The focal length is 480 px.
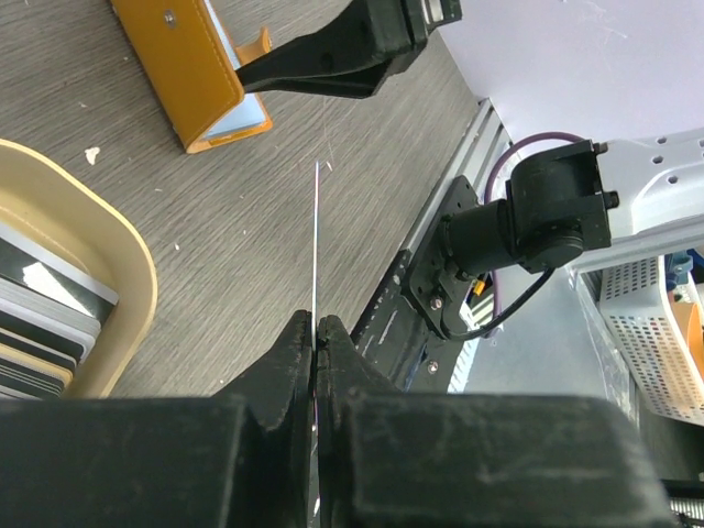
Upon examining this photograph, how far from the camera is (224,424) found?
33 mm

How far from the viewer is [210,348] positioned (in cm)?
25.6

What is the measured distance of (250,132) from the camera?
31.3 centimetres

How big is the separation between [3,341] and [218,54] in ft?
0.52

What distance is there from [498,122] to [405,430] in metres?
0.73

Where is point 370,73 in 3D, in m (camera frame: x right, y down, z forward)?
(0.008, -0.091, 0.229)

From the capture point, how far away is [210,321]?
10.26 inches

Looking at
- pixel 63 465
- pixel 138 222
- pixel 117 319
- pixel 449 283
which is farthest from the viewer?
pixel 449 283

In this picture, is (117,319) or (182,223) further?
(182,223)

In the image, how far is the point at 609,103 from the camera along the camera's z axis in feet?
2.08

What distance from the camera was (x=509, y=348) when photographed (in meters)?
0.53

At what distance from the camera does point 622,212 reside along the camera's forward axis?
0.36 meters

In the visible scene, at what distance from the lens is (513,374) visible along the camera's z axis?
20.64 inches

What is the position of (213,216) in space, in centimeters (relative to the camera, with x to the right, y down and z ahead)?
(-8.3, -2.9, 28.1)

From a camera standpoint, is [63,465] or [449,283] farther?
[449,283]

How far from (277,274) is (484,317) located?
268 millimetres

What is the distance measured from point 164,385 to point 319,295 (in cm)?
12.9

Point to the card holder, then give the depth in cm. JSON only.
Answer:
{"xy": [190, 72], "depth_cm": 24.3}
